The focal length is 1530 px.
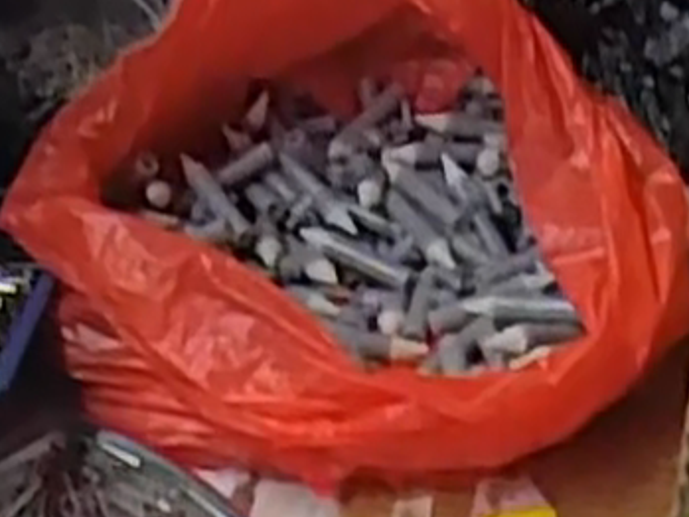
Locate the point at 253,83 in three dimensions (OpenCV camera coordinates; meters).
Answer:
(-0.038, -0.072, 0.630)

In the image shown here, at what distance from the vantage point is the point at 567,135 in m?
0.568

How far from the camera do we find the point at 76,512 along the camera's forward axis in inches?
19.64

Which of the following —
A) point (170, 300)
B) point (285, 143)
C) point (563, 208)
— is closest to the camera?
point (170, 300)

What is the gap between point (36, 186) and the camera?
55.3 centimetres

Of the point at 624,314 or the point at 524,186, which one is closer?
the point at 624,314

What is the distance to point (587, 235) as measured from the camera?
54.5 cm

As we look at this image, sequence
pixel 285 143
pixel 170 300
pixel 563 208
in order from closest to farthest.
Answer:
1. pixel 170 300
2. pixel 563 208
3. pixel 285 143

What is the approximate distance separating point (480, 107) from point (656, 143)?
9.3cm

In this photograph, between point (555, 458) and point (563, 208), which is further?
point (563, 208)

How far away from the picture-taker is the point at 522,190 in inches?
22.34

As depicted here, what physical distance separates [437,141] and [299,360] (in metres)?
0.177

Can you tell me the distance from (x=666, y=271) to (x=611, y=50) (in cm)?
12.2

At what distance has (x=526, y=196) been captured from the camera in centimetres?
56.6

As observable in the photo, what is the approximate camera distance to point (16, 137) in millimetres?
631

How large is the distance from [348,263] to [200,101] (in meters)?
0.099

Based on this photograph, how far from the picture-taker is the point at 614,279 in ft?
1.641

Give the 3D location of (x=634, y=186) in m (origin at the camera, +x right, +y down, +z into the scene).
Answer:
(0.104, -0.026, 0.547)

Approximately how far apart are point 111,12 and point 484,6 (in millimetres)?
178

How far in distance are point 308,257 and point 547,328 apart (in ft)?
0.351

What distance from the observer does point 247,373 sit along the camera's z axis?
48.5 centimetres

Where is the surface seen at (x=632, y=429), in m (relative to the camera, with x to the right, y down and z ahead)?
(0.095, 0.056, 0.505)
